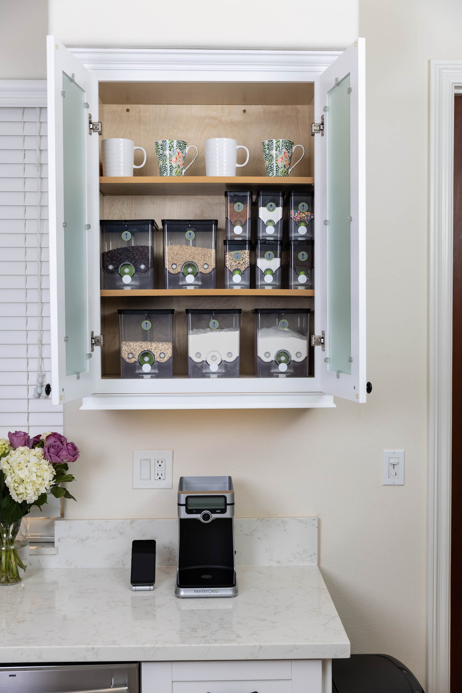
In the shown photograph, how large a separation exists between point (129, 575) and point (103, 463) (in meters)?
0.35

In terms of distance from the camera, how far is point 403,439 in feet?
5.57

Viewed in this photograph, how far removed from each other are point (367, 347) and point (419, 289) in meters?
0.25

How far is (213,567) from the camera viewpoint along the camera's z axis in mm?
1437

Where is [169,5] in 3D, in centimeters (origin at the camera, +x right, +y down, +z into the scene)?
(-18, -97, 147)

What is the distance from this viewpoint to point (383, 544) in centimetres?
169

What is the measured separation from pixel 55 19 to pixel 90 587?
5.30 ft

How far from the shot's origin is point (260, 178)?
1.44m

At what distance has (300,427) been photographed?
1.69 m

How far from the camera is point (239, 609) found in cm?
134

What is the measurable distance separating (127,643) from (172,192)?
122cm

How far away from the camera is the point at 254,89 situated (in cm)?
152

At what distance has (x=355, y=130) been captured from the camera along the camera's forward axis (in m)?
1.24

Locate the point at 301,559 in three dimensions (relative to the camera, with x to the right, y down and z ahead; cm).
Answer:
(23, 68, 164)

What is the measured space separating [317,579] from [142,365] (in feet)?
2.71

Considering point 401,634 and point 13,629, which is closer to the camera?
point 13,629

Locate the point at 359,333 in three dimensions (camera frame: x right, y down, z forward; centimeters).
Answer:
(31, -3, 125)

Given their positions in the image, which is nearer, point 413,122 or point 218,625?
point 218,625

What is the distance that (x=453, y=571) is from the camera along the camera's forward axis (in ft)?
5.70

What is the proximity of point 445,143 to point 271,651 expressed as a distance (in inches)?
61.6

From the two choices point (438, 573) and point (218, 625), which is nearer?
point (218, 625)
